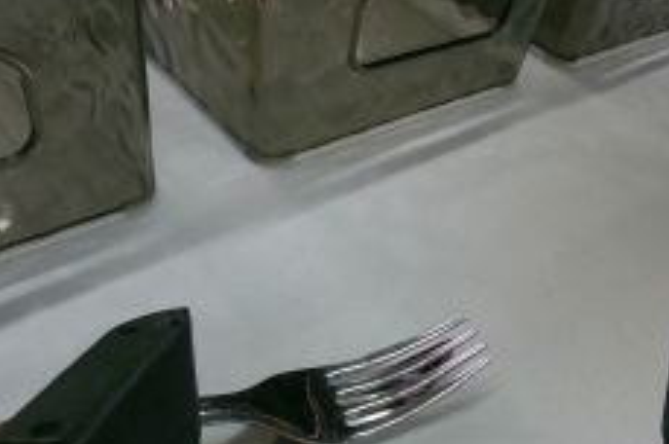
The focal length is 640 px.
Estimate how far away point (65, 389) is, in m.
0.072
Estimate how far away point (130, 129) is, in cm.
18.4
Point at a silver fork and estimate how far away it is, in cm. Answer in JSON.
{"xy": [325, 407], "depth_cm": 16.3}
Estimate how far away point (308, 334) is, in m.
0.184
